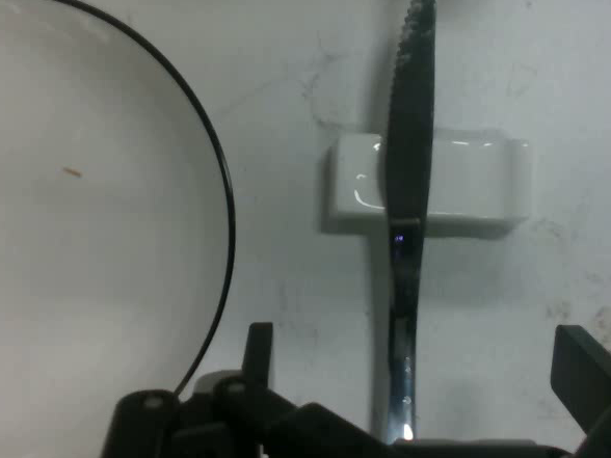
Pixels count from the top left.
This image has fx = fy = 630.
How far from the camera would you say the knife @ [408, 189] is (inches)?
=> The depth is 9.0 in.
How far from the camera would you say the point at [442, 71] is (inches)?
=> The depth is 9.8 in.
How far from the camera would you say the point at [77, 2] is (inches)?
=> The depth is 9.1 in.
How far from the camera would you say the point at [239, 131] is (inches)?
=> The depth is 9.7 in.
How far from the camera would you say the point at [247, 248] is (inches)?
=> The depth is 9.5 in.
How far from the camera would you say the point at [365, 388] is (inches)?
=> The depth is 9.2 in.
